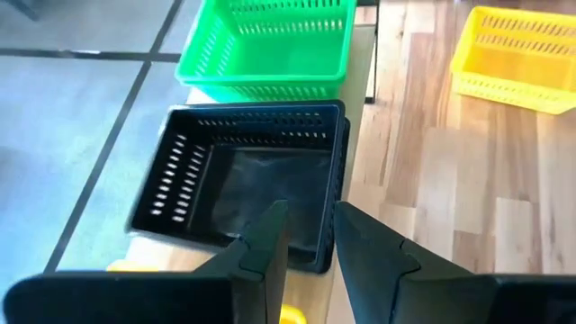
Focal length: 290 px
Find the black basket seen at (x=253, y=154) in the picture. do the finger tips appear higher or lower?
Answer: lower
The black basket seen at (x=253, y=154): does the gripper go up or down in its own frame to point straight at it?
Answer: down
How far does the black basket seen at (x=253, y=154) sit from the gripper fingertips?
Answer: 21.0 cm
